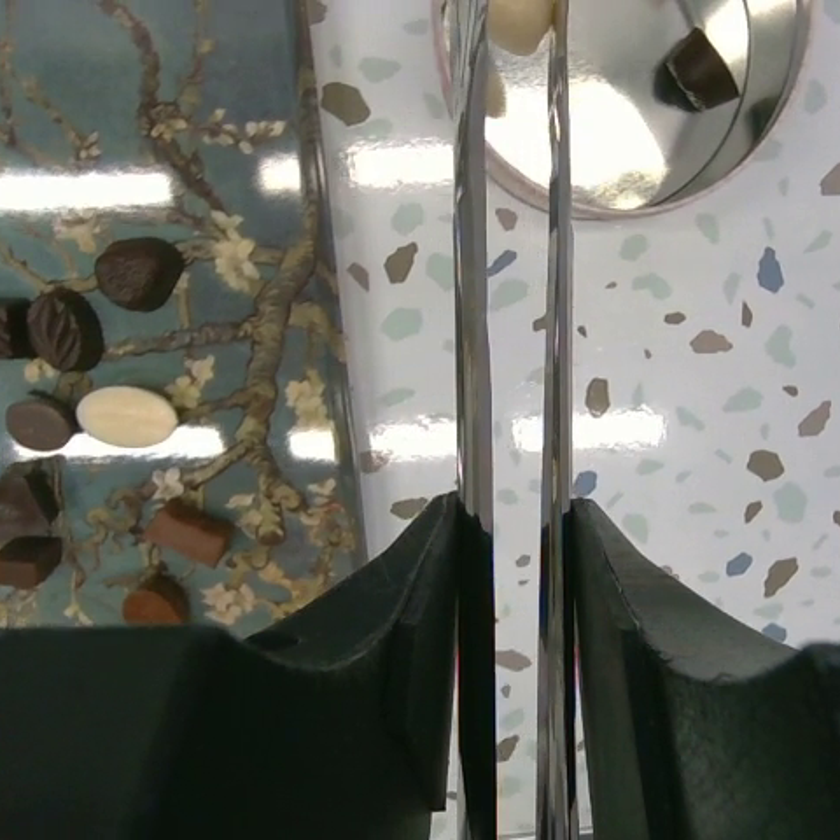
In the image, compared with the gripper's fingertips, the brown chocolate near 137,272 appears higher.
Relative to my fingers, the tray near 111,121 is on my left.
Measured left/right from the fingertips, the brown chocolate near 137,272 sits 16 cm left.
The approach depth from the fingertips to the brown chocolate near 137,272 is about 15 cm.
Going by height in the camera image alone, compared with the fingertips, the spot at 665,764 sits lower.
